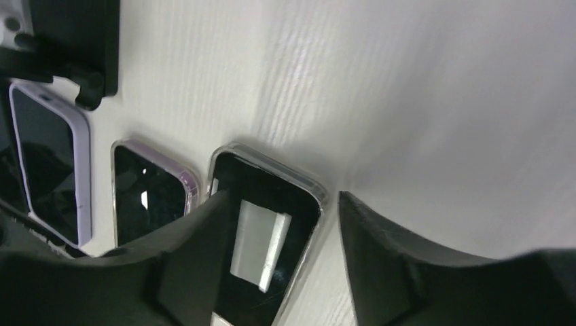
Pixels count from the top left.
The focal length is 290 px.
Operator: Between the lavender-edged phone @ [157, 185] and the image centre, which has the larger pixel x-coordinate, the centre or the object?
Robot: The centre
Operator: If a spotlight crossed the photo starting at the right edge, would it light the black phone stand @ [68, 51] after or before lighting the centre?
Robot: After
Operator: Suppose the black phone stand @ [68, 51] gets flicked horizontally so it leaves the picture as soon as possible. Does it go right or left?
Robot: Left
